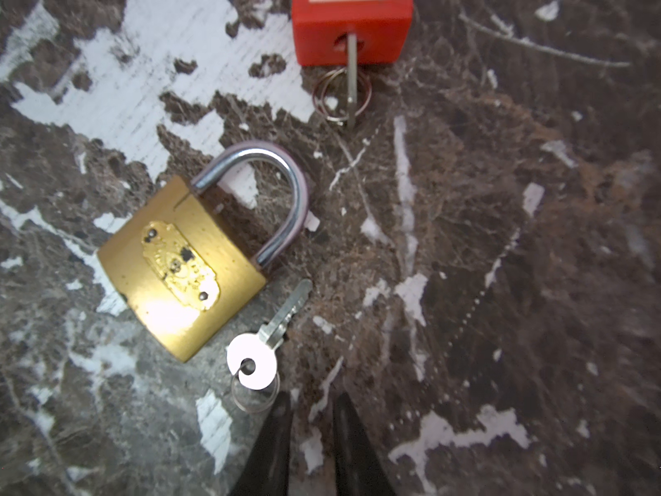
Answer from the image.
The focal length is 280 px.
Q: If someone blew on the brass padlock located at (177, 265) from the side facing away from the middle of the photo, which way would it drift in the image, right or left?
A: right
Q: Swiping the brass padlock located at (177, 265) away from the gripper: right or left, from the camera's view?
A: left
